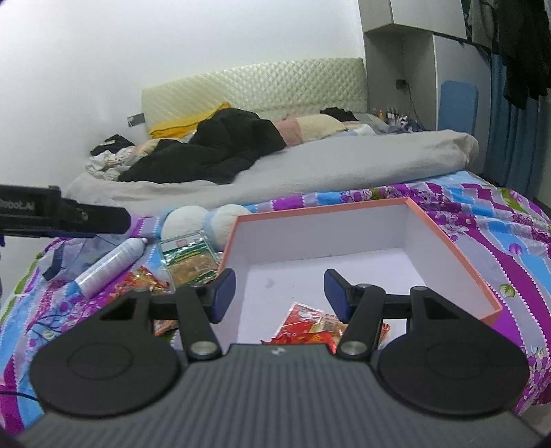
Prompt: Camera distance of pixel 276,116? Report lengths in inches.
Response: Looks like 74.2 in.

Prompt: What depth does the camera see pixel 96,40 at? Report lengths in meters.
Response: I'd estimate 1.433 m.

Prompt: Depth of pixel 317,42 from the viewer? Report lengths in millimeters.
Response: That's 1725 mm.

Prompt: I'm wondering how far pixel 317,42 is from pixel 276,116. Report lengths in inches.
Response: ~28.9 in

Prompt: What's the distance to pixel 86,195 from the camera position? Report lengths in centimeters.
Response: Close to 83.9 cm.

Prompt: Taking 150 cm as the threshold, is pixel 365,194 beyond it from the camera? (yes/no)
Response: No.

